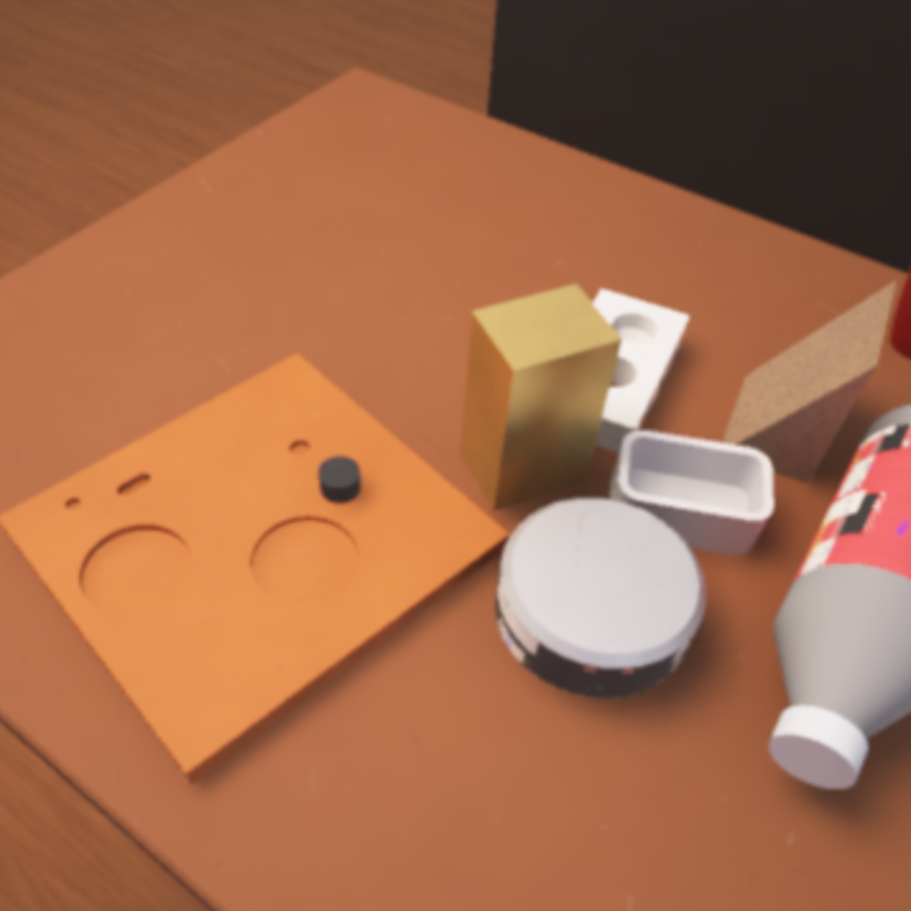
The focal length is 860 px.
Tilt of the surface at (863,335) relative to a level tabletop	60 deg
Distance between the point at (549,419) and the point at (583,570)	2.8 in
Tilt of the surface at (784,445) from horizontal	90 deg
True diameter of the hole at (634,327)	1.0 in
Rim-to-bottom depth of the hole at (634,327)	0.4 in
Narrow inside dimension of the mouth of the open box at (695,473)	1.4 in
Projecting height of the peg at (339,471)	0.5 in
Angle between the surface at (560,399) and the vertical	0 deg
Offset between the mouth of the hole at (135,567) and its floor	0.2 in
